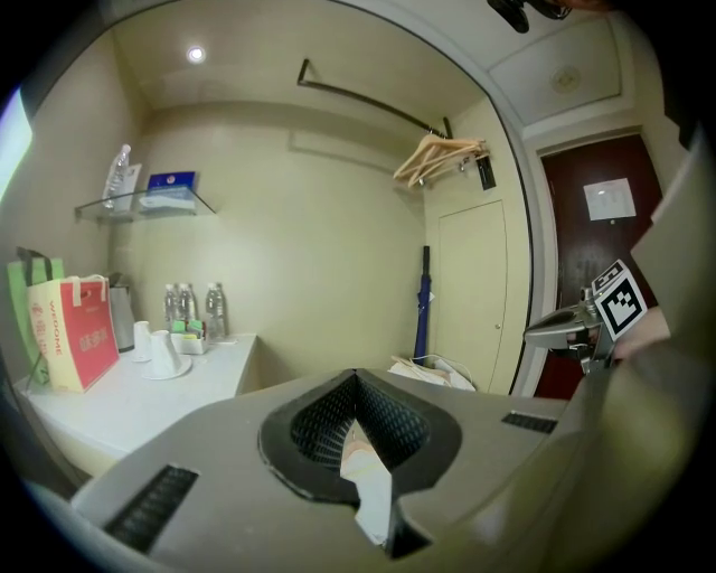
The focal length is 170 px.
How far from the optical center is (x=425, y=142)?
62.6cm

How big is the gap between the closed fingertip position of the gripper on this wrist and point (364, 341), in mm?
762

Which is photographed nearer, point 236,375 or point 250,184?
point 236,375

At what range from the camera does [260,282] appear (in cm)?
62.5

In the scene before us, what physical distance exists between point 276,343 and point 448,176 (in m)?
1.22

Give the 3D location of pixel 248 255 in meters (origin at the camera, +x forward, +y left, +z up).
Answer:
(0.601, 0.431, 0.116)

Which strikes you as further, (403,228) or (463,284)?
(403,228)

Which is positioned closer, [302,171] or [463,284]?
[302,171]

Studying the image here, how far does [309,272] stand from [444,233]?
0.75m

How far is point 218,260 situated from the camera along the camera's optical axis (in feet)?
1.81

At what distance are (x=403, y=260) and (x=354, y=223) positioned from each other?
340mm

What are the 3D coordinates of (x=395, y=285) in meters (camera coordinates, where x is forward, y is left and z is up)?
(0.897, -0.206, -0.006)

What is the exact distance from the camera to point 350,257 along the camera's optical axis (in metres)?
0.78

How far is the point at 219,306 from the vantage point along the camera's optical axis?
0.55m

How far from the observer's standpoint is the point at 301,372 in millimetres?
708

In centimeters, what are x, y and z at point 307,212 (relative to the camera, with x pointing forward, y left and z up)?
(68.7, 21.9, 31.8)

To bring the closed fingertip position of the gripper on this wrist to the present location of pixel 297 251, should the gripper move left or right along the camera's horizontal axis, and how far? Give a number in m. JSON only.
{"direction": "left", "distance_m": 0.261}

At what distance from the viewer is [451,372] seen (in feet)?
2.45

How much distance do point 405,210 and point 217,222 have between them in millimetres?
928

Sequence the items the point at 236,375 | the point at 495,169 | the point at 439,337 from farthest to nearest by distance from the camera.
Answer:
1. the point at 439,337
2. the point at 495,169
3. the point at 236,375

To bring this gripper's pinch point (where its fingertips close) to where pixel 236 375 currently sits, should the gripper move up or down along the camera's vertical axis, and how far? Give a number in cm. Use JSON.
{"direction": "down", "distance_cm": 17.4}

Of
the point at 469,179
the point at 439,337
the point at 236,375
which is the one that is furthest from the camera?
the point at 439,337

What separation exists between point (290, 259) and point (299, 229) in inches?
5.14

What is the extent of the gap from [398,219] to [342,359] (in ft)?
2.61

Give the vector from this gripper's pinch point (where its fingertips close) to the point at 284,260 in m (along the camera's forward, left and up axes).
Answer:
(0.551, 0.307, 0.155)

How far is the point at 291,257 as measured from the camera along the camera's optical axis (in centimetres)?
67.2

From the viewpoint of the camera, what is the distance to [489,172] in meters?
0.56
